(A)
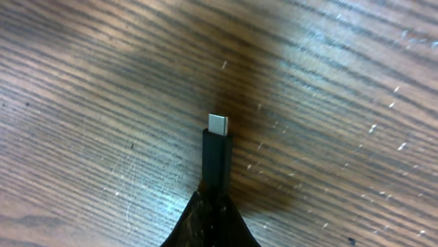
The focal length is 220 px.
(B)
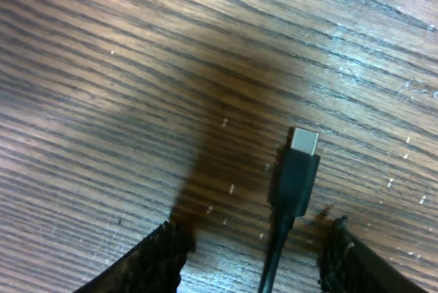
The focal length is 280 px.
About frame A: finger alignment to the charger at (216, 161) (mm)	left 0 and up 21
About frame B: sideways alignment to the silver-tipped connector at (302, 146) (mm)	right 15
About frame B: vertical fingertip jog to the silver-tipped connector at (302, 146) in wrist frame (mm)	up 29
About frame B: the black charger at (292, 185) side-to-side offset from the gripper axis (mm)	right 12
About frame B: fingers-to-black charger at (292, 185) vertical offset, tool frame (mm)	up 17
